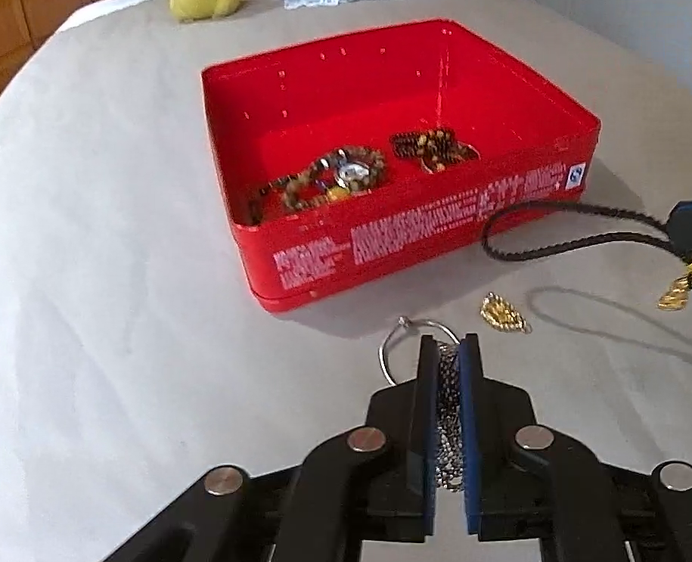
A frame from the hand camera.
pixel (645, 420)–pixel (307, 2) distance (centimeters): 74.1
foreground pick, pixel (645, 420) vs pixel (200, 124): pixel (645, 420)
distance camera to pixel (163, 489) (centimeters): 20.7
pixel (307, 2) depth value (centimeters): 66.4
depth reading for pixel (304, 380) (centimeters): 24.3
